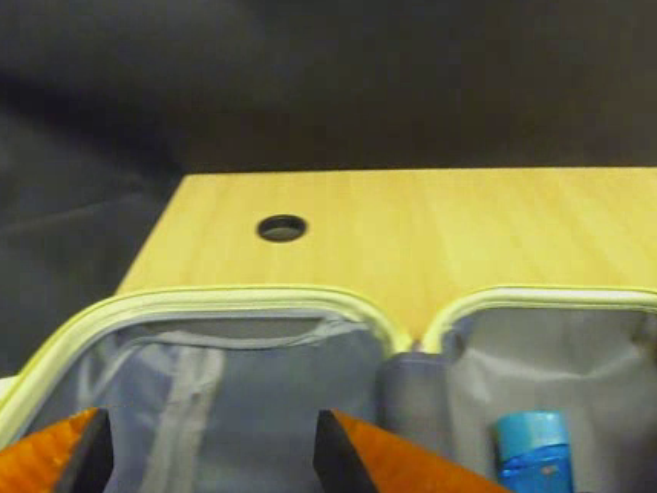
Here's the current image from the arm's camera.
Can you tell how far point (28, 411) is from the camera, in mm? 237 mm
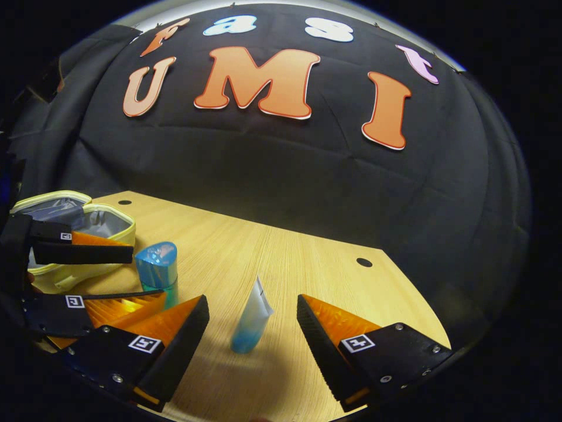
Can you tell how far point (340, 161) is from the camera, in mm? 512 mm
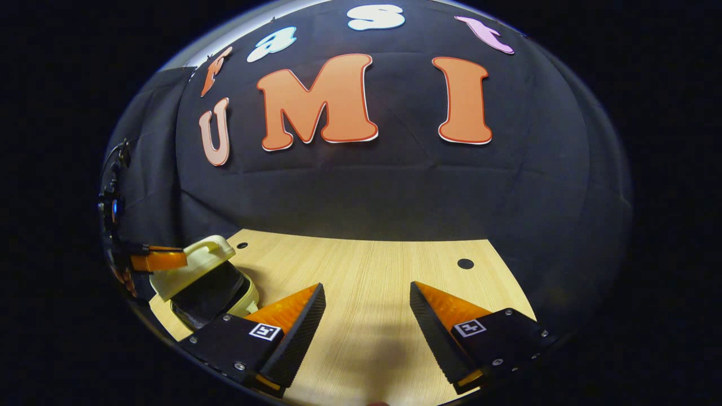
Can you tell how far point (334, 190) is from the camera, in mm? 537 mm
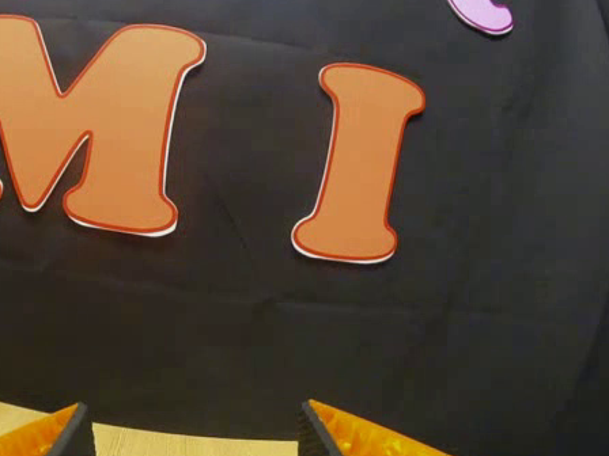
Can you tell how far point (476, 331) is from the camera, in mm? 686 mm
